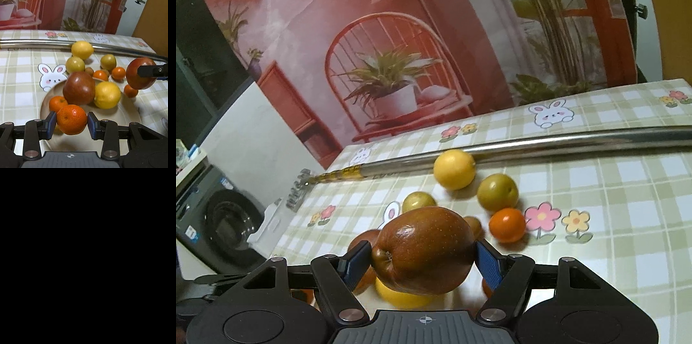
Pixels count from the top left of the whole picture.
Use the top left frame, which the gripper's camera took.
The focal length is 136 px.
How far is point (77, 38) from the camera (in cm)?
49.5
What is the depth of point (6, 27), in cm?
60.6
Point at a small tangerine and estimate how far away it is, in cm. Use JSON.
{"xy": [57, 103], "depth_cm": 22.6}
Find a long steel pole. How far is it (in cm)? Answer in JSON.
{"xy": [38, 44], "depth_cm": 38.0}
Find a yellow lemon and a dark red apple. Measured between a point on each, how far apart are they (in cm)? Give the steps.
Yellow lemon: pixel (108, 95), depth ≈ 23.5 cm
Dark red apple: pixel (79, 87), depth ≈ 22.3 cm
Difference across the image ≈ 5.4 cm
Depth difference = 23.5 − 22.3 = 1.2 cm
Straight-line distance = √(difference across the image² + depth difference²) = √(5.4² + 1.2²) = 5.5 cm
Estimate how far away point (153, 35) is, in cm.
63.6
